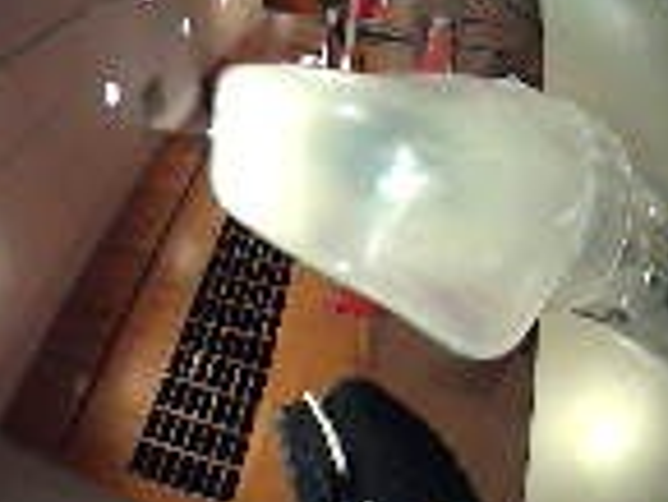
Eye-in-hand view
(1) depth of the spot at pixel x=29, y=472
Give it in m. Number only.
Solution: 1.911
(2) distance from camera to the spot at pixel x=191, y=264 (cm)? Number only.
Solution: 337.4
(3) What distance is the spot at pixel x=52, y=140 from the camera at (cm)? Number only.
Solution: 201.6
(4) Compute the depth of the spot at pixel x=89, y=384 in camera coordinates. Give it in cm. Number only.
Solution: 240.1
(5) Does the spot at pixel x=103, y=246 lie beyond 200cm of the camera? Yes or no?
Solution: Yes
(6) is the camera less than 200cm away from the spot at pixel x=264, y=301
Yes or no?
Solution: No
